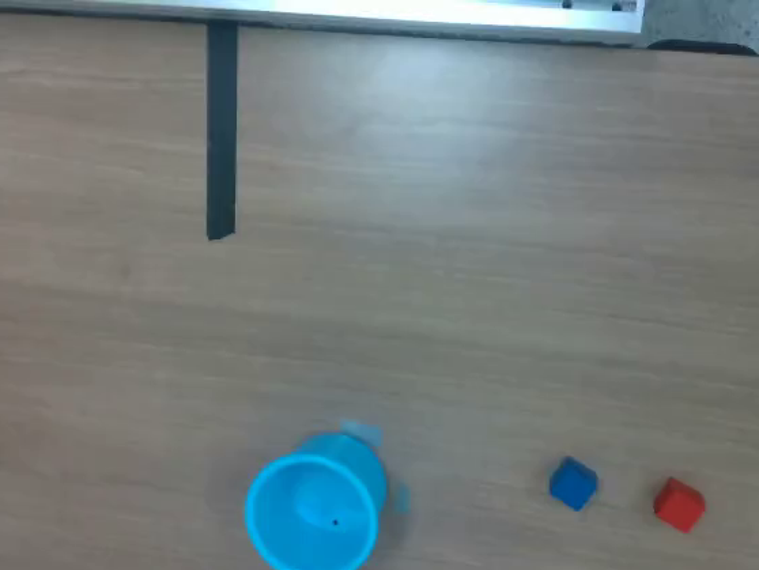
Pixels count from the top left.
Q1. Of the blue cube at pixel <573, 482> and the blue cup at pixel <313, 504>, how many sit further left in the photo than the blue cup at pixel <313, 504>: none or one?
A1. none

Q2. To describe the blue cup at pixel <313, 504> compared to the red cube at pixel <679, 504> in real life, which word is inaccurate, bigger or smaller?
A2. smaller

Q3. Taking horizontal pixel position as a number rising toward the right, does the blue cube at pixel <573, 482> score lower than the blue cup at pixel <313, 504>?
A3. no

